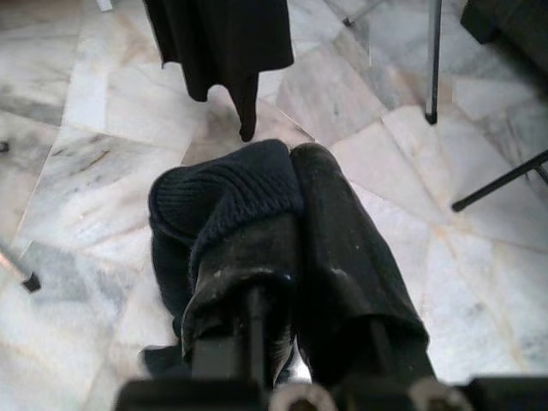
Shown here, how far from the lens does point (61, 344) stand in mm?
706

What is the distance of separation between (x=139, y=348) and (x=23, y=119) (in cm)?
70.4

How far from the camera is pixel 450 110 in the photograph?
0.997 m

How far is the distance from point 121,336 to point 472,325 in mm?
745

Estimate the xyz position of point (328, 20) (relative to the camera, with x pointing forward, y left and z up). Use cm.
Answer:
(115.3, -18.1, 60.7)

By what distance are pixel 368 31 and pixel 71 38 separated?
94.3 cm

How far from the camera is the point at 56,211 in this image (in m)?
0.832

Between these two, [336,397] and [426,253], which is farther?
[426,253]

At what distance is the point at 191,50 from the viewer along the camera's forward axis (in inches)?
26.10

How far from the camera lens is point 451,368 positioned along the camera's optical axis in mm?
709

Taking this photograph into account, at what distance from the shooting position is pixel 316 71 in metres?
1.049

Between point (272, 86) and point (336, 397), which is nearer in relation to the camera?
point (336, 397)

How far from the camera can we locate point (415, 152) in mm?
931

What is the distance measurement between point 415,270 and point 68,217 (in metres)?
0.827

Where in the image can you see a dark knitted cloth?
[223, 193]

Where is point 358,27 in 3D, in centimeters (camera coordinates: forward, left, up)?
(113.9, -27.7, 57.4)

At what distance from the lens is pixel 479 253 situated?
2.680 ft
